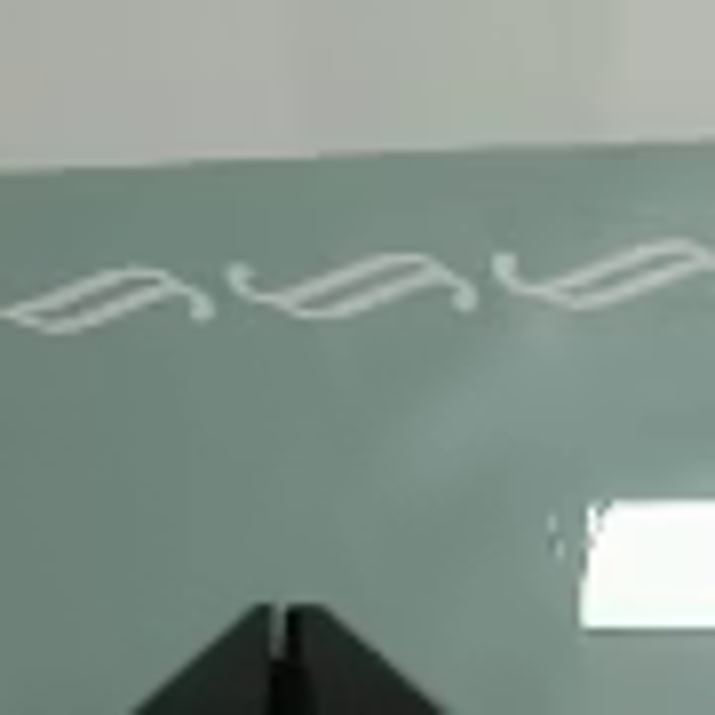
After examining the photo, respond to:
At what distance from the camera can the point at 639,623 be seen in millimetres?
302

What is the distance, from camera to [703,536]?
0.295 m

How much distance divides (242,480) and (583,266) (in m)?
0.062

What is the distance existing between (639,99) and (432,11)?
0.033 m

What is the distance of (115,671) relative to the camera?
0.300 metres

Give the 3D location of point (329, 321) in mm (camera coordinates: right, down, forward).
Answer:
(-4, -5, 272)

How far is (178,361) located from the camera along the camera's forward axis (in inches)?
10.75

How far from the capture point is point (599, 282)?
272 mm

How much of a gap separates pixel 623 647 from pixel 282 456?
0.224 ft

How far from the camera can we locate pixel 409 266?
0.268 m

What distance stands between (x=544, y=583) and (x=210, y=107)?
3.87 inches

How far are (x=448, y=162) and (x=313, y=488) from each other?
0.058 metres

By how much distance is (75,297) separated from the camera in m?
0.266

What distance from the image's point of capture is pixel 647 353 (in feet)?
0.913

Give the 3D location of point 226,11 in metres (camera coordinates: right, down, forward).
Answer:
(-0.018, -0.047, 0.247)

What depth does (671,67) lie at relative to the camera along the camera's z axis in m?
0.256

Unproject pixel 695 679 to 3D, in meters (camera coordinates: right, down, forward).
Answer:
(0.056, 0.054, 0.309)
